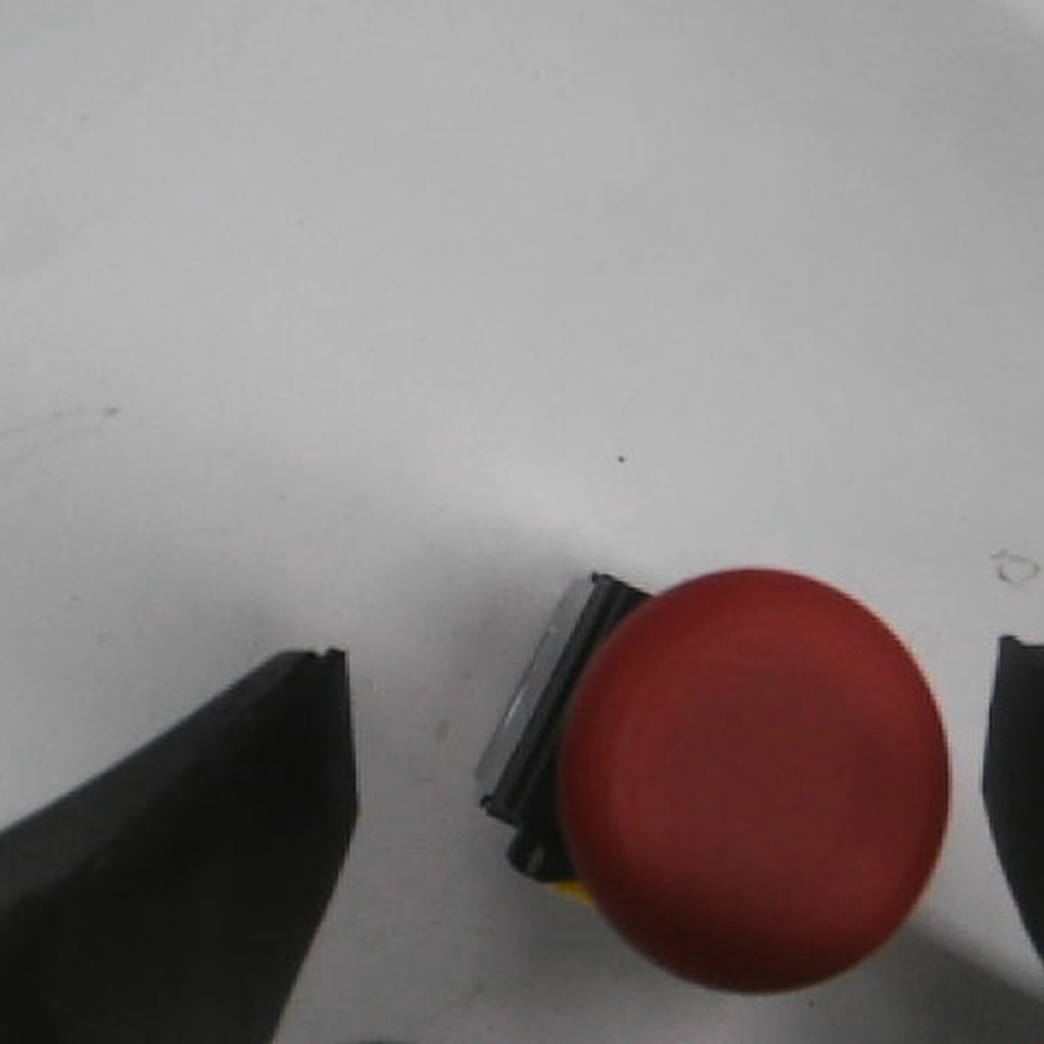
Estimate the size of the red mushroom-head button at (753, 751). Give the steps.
Actual size ≈ 3.9 cm
Edge pixels: (753, 568), (753, 990)
Size in pixels = 990 - 568 = 422 px
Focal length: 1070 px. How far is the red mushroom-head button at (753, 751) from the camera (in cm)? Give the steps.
Depth = focal length * actual size / size in pixels = 1070 * 3.9 / 422 = 9.9 cm
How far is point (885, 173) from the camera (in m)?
0.207
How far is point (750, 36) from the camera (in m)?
0.204
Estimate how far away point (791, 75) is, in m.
0.205
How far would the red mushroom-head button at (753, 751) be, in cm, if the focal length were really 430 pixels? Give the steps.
Depth = focal length * actual size / size in pixels = 430 * 3.9 / 422 = 4.0 cm
